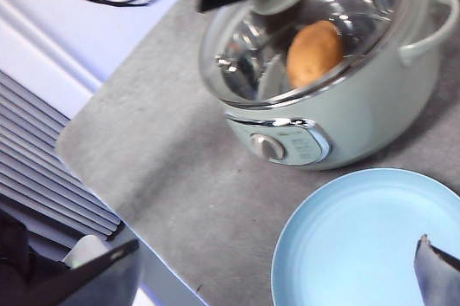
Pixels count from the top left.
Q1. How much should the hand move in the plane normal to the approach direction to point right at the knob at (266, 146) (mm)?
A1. The gripper should go 13 millimetres left and 44 millimetres down.

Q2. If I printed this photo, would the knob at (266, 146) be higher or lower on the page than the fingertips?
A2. The knob at (266, 146) is higher in the photo.

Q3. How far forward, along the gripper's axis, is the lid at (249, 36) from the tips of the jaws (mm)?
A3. About 384 millimetres, forward only.

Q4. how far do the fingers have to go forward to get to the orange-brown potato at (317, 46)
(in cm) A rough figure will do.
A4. 33 centimetres.

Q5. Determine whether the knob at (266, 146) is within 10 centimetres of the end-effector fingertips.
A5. no

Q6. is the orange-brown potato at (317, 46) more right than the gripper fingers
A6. yes

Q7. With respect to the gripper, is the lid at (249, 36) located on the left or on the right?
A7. From what I can see, left.

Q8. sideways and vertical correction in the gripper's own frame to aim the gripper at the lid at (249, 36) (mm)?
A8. The sideways and vertical offset from the gripper's axis to the lid at (249, 36) is 36 millimetres left and 57 millimetres up.

